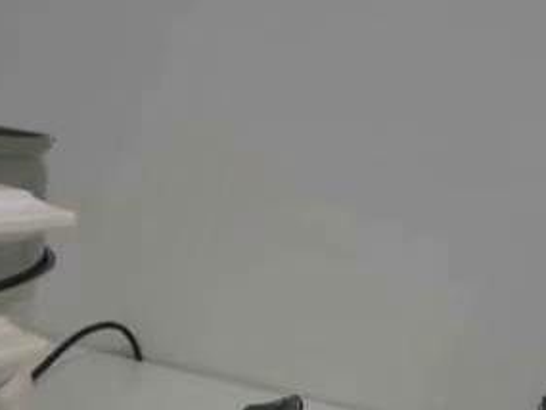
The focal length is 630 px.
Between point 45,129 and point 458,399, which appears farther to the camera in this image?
point 45,129

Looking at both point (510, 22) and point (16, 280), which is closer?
point (16, 280)

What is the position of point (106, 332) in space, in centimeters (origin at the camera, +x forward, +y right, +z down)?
(68.6, -16.9, 13.4)

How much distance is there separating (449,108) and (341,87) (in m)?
0.097

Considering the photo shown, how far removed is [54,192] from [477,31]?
0.455 m

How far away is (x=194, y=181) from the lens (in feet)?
2.052

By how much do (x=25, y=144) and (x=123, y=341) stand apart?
1.221ft

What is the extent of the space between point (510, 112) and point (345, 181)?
153mm

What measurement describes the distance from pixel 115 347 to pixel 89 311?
0.048 m

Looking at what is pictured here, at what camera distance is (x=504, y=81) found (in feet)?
1.603

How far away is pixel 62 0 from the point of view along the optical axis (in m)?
0.688

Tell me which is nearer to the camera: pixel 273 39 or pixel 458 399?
pixel 458 399

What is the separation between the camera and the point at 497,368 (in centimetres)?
50.4

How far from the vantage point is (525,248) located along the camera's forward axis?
488 mm

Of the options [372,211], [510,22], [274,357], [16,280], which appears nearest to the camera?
[16,280]

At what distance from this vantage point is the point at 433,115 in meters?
0.517

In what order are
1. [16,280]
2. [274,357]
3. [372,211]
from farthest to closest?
[274,357] → [372,211] → [16,280]

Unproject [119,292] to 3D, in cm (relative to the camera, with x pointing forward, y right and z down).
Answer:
(67.4, -15.2, 9.0)

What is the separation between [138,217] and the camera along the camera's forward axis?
65.8 cm

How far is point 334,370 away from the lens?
22.55 inches

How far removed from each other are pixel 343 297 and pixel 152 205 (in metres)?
0.214

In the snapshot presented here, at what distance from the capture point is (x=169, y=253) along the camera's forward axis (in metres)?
0.645

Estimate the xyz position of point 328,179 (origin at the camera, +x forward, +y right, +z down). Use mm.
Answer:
(563, 51, -22)
